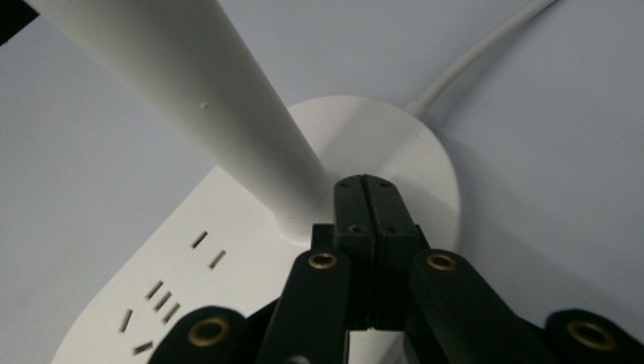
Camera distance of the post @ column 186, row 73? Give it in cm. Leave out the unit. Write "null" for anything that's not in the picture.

6.0

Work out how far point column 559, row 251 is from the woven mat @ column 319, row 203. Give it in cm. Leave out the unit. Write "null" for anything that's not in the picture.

null

